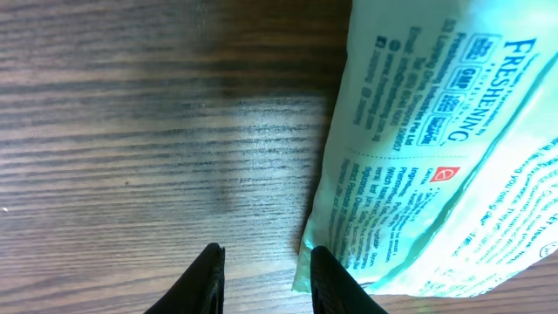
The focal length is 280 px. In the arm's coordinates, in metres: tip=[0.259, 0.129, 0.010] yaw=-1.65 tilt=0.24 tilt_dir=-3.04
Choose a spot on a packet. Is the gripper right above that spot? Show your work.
Packet: pixel (436, 149)
Going straight down, the gripper lands at: (274, 218)
Error right in the picture ≈ 0.044 m
Error up in the picture ≈ 0.041 m
Picture right, in the arm's axes = (cos(yaw), sin(yaw)) = (cos(-1.65), sin(-1.65)) = (-0.079, -0.997)
Picture up, in the arm's axes = (-sin(yaw), cos(yaw)) = (0.997, -0.079)
Move = error right × picture right + error up × picture up = 0.044 × (-0.079, -0.997) + 0.041 × (0.997, -0.079) = (0.037, -0.047) m
Goal = tip + move = (0.259, 0.129) + (0.037, -0.047) = (0.296, 0.082) m
Length of the move = √(0.037² + (-0.047)²) = 0.060 m
Lined up (within 0.02 m)? 0.060 ≥ 0.02, so no
